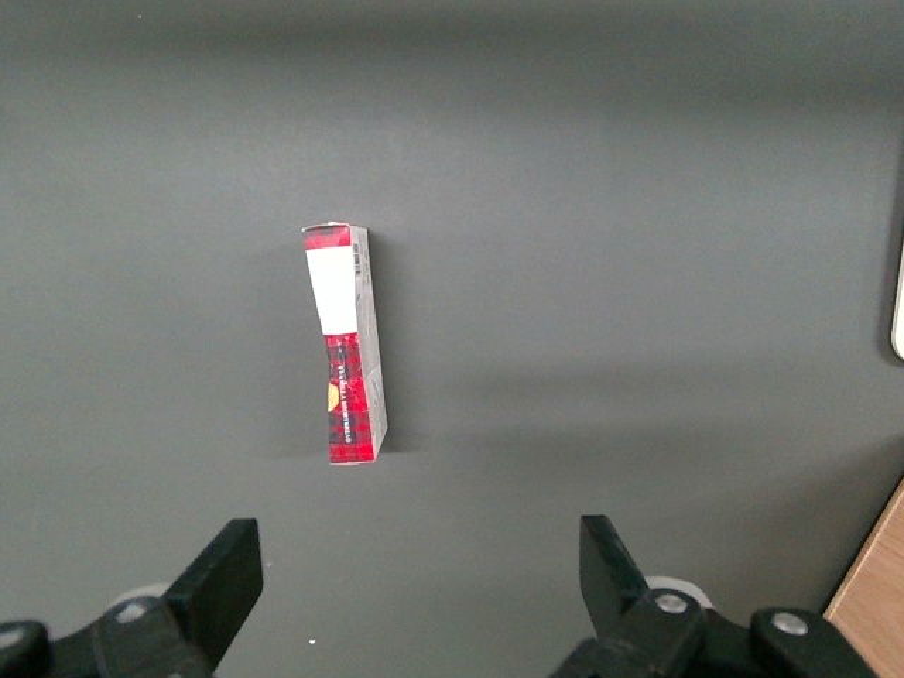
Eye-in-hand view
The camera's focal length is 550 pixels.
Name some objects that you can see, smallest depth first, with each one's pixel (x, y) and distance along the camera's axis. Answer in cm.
red and white box: [338, 257]; 43.3 cm
white object: [691, 589]; 58.3 cm
white object: [157, 589]; 62.6 cm

